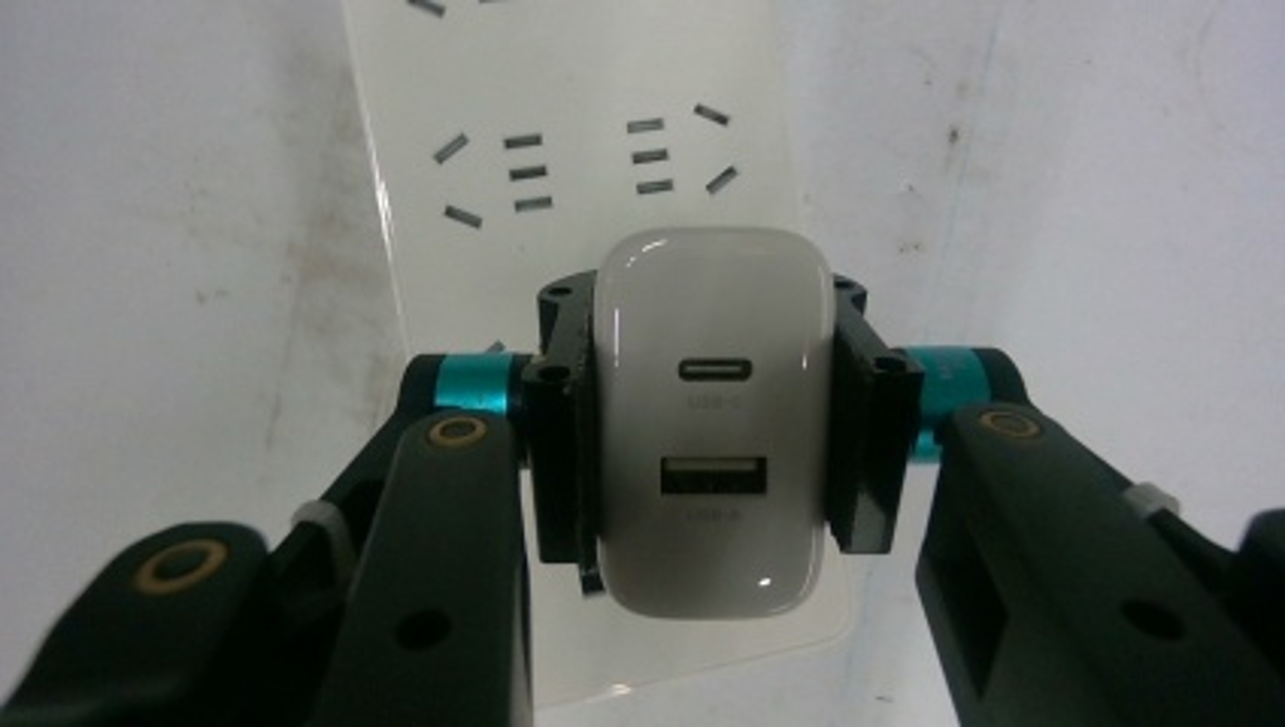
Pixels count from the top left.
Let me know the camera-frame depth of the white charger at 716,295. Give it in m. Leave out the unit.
0.093

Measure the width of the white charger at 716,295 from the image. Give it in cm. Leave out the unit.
3.2

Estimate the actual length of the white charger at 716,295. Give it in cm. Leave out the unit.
5.7

